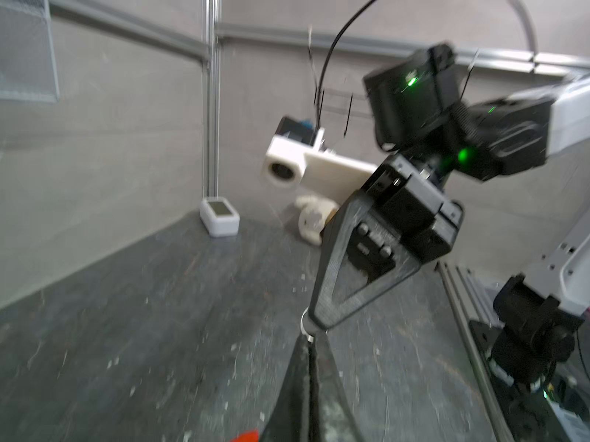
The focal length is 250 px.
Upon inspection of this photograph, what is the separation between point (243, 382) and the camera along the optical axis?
34.3 centimetres

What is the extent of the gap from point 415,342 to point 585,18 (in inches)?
26.43

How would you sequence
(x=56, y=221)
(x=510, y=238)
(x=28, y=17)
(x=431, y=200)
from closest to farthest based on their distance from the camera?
(x=431, y=200)
(x=28, y=17)
(x=56, y=221)
(x=510, y=238)

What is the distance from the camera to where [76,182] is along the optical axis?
477 mm

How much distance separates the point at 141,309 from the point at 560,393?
2.203 feet

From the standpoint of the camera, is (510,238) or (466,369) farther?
(510,238)

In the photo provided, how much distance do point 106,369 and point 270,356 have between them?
0.206 meters

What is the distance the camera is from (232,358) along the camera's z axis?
370mm

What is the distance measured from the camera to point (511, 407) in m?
0.335

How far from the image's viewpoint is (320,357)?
0.260 ft

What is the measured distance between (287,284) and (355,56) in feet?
1.741

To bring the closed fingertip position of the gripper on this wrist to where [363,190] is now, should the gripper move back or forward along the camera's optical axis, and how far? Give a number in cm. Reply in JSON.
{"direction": "forward", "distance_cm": 8.4}

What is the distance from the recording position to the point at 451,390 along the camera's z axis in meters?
0.358

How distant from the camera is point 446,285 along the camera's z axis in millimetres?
601

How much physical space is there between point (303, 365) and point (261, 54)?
746 mm

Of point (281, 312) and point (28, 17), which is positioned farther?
point (281, 312)

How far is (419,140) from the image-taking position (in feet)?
0.684

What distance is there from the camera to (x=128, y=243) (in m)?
0.588

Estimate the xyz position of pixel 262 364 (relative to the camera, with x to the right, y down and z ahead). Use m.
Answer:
(-0.044, 0.190, 0.366)

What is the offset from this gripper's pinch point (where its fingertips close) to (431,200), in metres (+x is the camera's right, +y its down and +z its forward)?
(0.082, -0.059, 0.056)

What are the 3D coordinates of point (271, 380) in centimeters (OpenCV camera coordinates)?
(-2.9, 20.1, 34.7)

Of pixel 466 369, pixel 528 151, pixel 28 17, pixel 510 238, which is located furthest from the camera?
pixel 510 238

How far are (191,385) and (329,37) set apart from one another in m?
0.682

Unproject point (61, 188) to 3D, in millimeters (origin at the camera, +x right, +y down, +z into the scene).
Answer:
(-401, -54, 457)

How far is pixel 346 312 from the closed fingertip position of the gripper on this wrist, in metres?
0.061

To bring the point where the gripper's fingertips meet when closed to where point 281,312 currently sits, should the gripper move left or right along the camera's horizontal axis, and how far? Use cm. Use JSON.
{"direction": "left", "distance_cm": 2.7}

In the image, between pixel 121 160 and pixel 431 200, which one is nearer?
pixel 431 200
